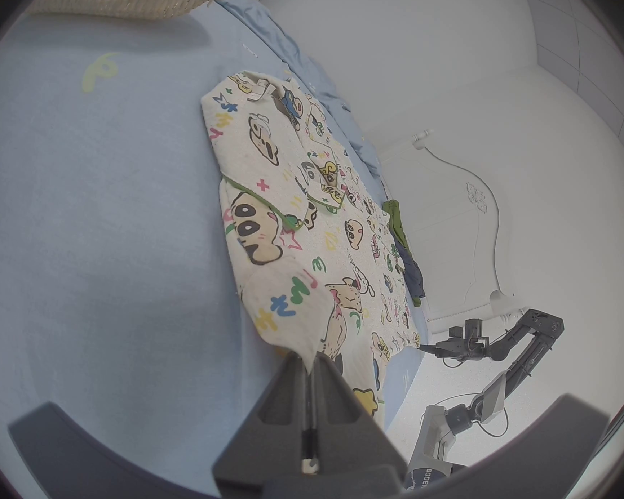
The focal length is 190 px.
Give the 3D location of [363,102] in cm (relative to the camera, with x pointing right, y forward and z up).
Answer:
(49.2, 145.1, 138.2)

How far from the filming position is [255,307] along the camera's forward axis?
0.258 ft

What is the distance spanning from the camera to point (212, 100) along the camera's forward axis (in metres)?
0.100

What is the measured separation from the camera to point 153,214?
64 millimetres

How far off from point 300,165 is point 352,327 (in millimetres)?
181

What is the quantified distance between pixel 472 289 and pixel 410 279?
1.742 ft

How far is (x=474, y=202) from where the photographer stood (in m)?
0.898

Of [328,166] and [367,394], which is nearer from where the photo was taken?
[367,394]

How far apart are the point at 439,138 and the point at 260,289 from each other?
1.712 m

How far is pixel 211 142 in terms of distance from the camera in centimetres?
10.0

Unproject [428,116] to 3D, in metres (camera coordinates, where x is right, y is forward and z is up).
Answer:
(1.026, 1.270, 1.171)

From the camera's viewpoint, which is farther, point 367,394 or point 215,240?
point 367,394

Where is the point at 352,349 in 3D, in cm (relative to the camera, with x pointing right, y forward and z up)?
(3.1, 13.1, -7.6)

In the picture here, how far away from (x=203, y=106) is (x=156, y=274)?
0.116 m

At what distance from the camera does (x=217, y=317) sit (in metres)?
0.074

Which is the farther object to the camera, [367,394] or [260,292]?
[367,394]

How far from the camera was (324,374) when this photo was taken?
0.217ft

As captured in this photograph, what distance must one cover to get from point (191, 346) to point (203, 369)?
0.011m

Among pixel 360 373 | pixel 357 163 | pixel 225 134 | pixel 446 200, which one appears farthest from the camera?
pixel 446 200

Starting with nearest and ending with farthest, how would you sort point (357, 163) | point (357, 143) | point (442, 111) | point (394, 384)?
point (394, 384)
point (357, 163)
point (357, 143)
point (442, 111)

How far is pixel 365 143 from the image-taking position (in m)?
0.842

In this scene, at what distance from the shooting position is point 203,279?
0.247ft

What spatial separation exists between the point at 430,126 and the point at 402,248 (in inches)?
51.75
